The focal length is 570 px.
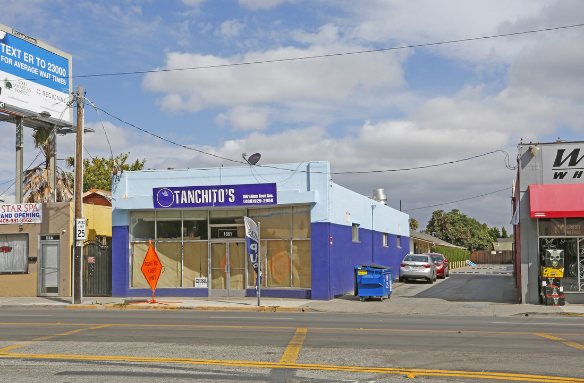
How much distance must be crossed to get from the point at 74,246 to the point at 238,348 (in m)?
13.6

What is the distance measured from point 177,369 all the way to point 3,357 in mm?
3445

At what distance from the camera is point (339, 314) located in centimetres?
1823

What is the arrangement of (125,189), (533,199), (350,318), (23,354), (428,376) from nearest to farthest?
(428,376), (23,354), (350,318), (533,199), (125,189)

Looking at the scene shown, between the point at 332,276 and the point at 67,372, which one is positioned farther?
the point at 332,276

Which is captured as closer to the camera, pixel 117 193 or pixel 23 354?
pixel 23 354

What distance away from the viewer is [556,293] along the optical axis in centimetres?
1961

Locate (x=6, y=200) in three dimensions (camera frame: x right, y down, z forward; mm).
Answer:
(-19366, 630, 38688)

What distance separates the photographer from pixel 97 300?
23.3 metres

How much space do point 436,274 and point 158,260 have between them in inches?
686

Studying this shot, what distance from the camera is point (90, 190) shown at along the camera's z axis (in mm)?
35438

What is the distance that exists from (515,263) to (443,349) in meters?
27.6

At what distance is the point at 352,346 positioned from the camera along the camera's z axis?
10.9 metres

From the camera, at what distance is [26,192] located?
30.9 meters

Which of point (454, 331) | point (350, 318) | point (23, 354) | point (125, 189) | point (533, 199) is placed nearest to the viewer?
point (23, 354)

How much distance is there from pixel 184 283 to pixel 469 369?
57.9 ft

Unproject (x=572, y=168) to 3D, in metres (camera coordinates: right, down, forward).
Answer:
(9.87, -0.81, 20.12)

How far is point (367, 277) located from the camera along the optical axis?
2184cm

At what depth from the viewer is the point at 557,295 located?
771 inches

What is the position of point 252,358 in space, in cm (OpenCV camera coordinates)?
(-66, 280, 961)

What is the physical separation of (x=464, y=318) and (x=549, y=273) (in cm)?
479

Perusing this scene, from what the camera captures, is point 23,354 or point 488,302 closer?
point 23,354

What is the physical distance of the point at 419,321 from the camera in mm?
16000
